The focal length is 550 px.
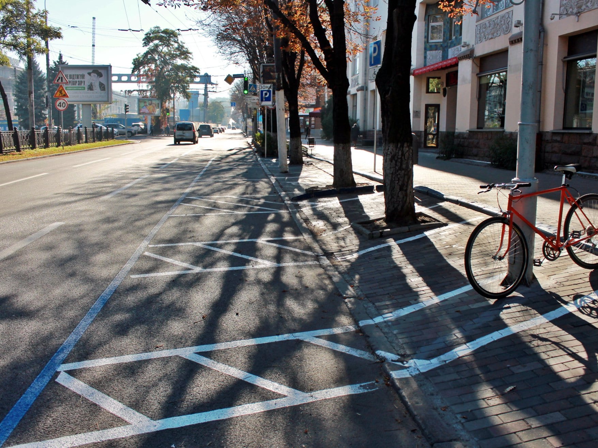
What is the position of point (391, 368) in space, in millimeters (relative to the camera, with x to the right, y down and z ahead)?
(680, 1061, 4037)

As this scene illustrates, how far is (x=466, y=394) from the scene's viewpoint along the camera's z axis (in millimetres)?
3591

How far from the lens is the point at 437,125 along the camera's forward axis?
29.6 m

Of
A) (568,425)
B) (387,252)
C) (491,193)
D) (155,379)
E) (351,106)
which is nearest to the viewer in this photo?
(568,425)

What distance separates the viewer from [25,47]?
29357 mm

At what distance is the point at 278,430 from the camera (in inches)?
128

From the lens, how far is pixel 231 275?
21.4 ft

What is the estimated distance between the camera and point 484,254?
5.07 m

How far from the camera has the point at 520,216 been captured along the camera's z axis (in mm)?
5127

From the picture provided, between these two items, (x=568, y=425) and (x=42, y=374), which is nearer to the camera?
(x=568, y=425)

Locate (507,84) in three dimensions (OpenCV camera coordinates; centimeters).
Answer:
(671, -451, 1771)

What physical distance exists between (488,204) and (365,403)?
673cm

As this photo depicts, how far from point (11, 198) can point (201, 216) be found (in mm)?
4771

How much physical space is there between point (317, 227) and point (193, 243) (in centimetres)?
229

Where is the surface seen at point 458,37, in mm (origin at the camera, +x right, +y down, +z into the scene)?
(7286, -8508, 25112)

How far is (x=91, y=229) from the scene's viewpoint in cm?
892

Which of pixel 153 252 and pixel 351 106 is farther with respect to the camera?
pixel 351 106

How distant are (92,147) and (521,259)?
3435 cm

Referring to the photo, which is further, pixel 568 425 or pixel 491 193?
pixel 491 193

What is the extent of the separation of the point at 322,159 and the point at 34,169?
11.6 m

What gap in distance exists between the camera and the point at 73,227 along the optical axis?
9.05 metres

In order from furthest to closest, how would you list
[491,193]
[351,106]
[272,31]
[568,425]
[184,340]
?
[351,106]
[272,31]
[491,193]
[184,340]
[568,425]

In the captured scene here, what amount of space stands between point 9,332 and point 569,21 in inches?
582
